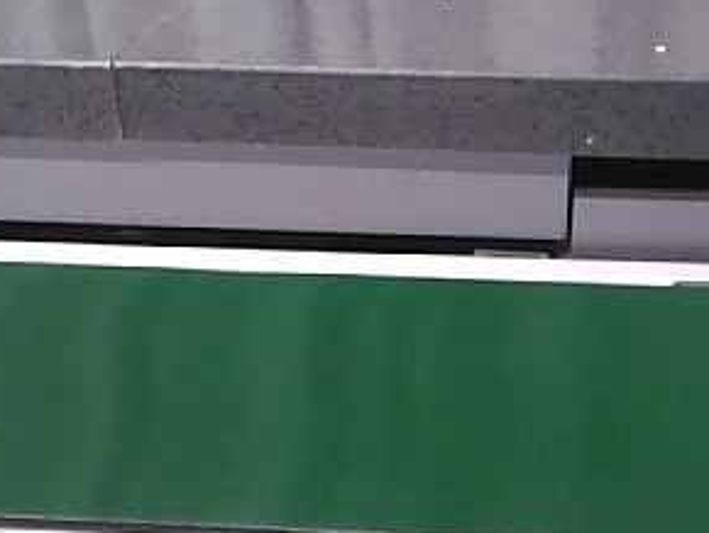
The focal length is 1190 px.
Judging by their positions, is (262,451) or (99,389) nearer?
(262,451)

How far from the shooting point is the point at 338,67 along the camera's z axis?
57.3 cm

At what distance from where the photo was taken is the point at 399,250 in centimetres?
61.6

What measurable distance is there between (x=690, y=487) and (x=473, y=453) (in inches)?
2.31

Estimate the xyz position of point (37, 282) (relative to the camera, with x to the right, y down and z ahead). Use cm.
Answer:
(-11.0, 0.6, 42.9)

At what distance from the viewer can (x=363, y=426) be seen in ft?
1.103

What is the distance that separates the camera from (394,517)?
0.299 meters

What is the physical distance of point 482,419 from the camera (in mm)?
337

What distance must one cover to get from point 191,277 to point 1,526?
0.452 feet

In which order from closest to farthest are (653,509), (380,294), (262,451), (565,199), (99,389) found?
(653,509), (262,451), (99,389), (380,294), (565,199)

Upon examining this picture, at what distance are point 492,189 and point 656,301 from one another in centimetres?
20.3

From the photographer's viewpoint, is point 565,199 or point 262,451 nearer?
point 262,451

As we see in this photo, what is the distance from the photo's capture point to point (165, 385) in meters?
0.362

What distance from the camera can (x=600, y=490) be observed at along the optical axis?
30.2 cm

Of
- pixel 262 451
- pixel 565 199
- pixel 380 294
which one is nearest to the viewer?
pixel 262 451

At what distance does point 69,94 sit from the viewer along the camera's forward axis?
0.592 meters

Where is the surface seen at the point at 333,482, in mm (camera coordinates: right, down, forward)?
(-6, 57, 313)

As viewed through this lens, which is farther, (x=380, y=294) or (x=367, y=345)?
(x=380, y=294)

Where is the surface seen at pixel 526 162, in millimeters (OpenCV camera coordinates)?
(83, -50, 579)

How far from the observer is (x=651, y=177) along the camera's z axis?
1.899 feet

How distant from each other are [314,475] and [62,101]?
0.334 meters

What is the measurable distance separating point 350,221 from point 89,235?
0.139m

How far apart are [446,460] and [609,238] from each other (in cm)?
29.7
